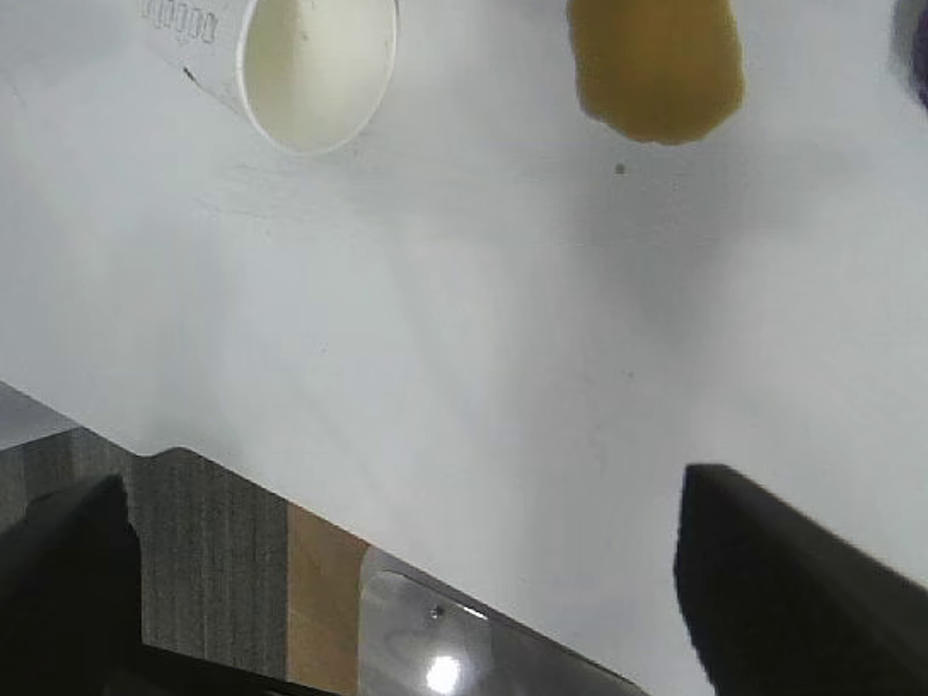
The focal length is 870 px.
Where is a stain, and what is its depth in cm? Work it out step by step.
Position in the image: (657, 48)
Opposite edges: (572, 37), (733, 20)
Span in pixels = sqrt((733 - 572)^2 + (37 - 20)^2) = 162 px
Physical span ≈ 5.9 cm
Distance = focal length * physical span / span in pixels = 870 * 5.9 / 162 = 31.7 cm
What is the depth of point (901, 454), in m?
0.29
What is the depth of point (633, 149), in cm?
33.0
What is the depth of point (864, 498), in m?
0.30
